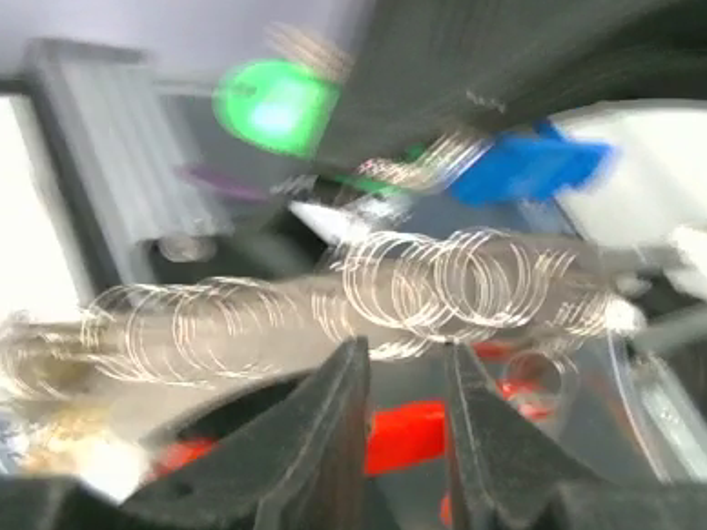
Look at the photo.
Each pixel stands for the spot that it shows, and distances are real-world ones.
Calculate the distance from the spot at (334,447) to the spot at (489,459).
1.3 inches
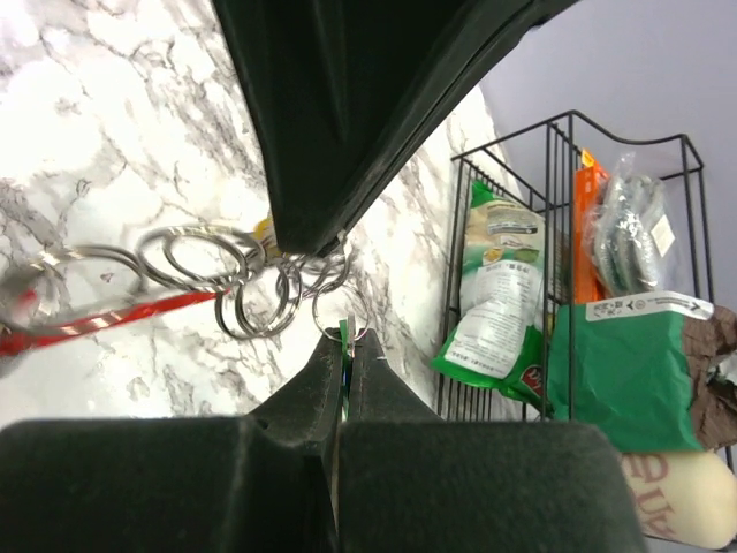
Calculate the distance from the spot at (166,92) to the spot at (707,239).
23.9 inches
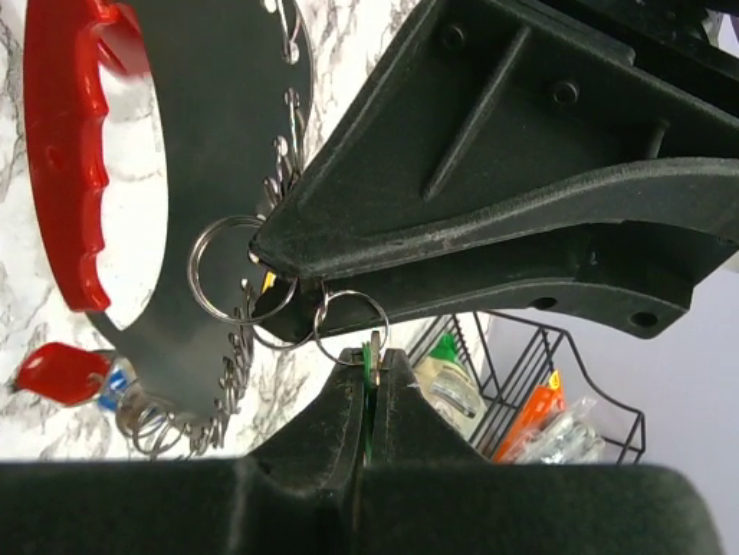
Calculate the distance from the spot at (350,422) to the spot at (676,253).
4.4 inches
